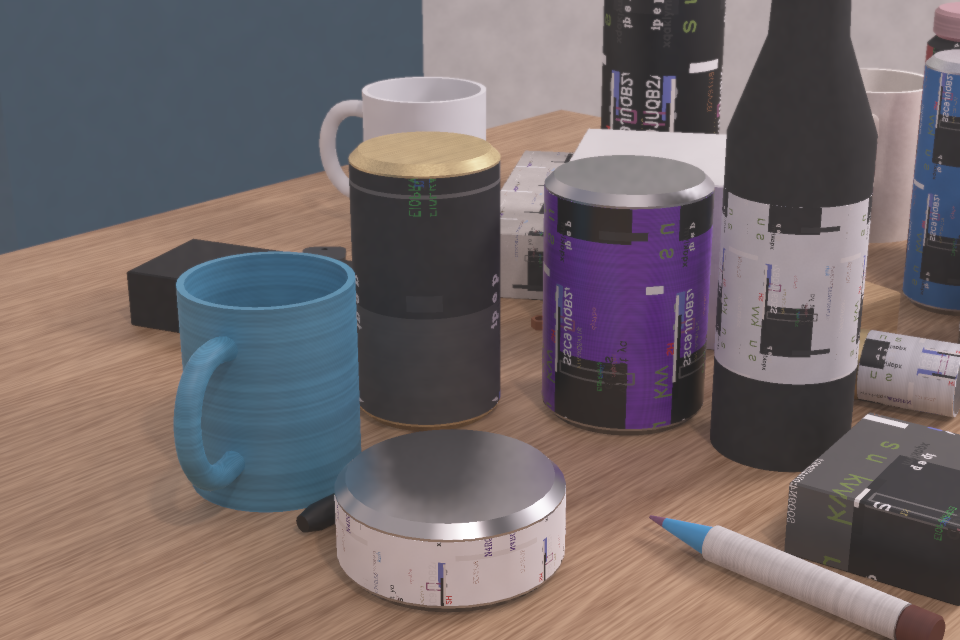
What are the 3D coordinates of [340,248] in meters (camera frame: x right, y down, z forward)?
(-0.084, -0.043, 0.906)

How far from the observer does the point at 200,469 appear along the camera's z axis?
22.09 inches

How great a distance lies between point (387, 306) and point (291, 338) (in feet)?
0.266

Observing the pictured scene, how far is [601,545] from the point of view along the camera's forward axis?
0.574 metres

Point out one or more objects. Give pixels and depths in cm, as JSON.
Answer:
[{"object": "battery", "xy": [908, 372], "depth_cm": 67.3}, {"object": "can", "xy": [626, 292], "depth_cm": 63.8}]

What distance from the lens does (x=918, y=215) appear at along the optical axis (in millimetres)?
799

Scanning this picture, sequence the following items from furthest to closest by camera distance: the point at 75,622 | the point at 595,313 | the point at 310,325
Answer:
1. the point at 595,313
2. the point at 310,325
3. the point at 75,622

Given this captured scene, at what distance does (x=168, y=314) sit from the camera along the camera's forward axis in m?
0.782

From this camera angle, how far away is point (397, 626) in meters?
0.522

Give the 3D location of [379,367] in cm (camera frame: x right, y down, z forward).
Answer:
(-4.4, 2.1, 66.3)

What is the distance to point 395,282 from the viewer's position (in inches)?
25.35

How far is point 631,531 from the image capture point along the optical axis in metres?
0.584

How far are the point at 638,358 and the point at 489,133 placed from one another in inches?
22.37

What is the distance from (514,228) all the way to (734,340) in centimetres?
22.7

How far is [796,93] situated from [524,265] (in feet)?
0.871

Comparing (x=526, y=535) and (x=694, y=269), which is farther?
(x=694, y=269)

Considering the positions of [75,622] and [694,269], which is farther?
[694,269]

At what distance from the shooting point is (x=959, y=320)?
2.617 feet
